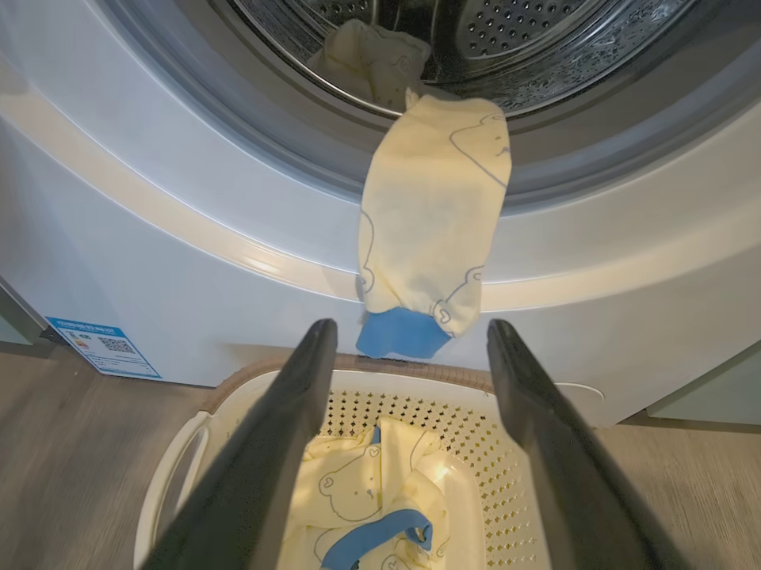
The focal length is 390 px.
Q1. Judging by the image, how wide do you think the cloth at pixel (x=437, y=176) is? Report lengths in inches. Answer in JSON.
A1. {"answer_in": 3.0}

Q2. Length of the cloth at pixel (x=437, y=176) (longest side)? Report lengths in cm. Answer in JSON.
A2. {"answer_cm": 18.0}

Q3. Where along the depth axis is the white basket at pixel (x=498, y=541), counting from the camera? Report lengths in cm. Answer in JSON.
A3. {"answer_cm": 36.0}

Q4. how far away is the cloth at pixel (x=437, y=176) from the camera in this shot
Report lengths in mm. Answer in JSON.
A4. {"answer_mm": 201}

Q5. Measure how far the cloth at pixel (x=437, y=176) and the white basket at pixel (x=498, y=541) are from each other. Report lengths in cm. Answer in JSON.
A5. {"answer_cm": 34.9}

